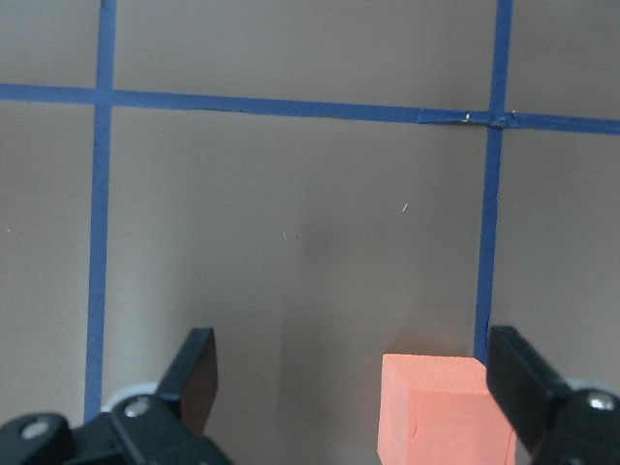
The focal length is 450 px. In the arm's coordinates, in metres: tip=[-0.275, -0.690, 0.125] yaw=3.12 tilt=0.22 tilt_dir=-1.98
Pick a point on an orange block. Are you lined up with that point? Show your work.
Orange block: pixel (442, 418)
Going straight down, the gripper lands at: (324, 292)
Error right in the image ~ 0.054 m
Error up in the image ~ -0.055 m
Image right, in the arm's axes = (cos(yaw), sin(yaw)) = (cos(3.12), sin(3.12)) = (-1.000, 0.022)
Image up, in the arm's axes = (-sin(yaw), cos(yaw)) = (-0.022, -1.000)
Move = error right * image right + error up * image up = 0.054 * (-1.000, 0.022) + (-0.055) * (-0.022, -1.000) = (-0.053, 0.056) m
New position = tip + move = (-0.275, -0.690) + (-0.053, 0.056) = (-0.328, -0.634) m
Length of the move = sqrt((-0.053)**2 + 0.056**2) = 0.077 m
Lined up (within 0.02 m)? 0.077 >= 0.02, so no
